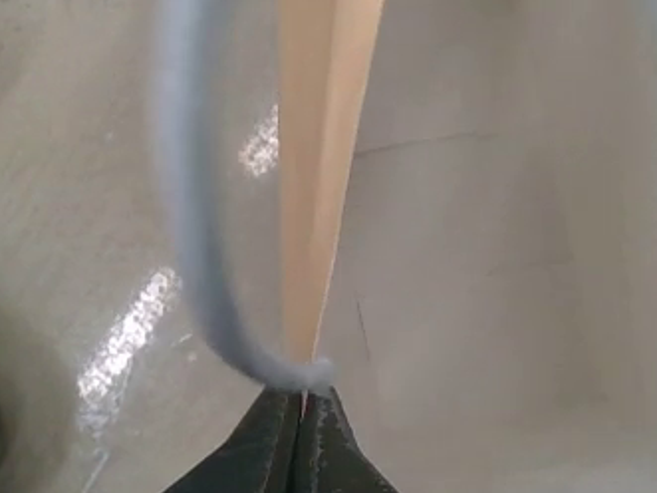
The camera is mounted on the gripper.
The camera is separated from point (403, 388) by 15.2 in.
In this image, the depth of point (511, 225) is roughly 15.3 in.
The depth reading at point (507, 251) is 15.3 in.
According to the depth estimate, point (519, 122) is 15.3 in from the camera.
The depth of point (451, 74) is 15.2 in.
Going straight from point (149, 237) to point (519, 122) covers 7.6 in.
